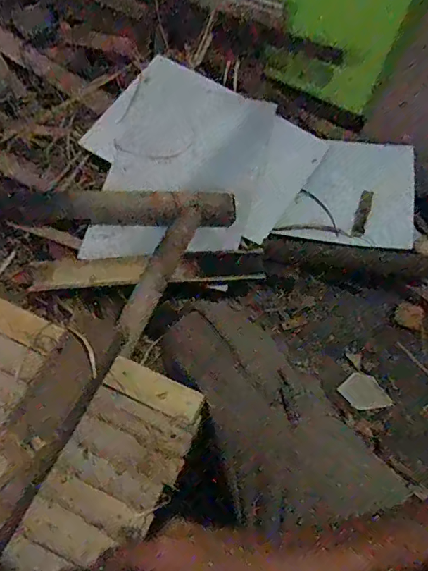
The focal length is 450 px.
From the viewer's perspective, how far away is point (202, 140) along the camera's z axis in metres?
1.092

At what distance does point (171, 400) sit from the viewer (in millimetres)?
485

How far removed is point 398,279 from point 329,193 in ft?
0.973

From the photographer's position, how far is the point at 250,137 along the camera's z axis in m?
1.069

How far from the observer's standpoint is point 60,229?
1.061 meters

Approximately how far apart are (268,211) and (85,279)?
0.444 metres

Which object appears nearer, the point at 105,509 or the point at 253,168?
the point at 105,509

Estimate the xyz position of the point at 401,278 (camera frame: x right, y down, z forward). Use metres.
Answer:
(0.374, -0.012, 0.907)

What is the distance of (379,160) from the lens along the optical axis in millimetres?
977

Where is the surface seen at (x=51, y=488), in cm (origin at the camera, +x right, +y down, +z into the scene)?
(-16.6, 20.6, 43.6)

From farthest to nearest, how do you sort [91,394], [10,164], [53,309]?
[10,164] → [53,309] → [91,394]

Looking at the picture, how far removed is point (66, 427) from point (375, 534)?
0.322m

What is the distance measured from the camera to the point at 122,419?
477 mm

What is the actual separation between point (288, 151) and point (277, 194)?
0.103m

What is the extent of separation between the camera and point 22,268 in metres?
0.968

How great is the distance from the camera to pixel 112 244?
3.208ft

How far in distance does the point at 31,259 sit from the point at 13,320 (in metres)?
0.496

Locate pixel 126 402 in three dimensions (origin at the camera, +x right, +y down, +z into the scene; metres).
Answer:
(-0.097, 0.129, 0.483)

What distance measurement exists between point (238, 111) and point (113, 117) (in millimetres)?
291

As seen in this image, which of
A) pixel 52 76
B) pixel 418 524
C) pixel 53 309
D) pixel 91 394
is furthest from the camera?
pixel 52 76

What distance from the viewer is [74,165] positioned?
1.120m

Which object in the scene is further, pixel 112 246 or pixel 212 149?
pixel 212 149
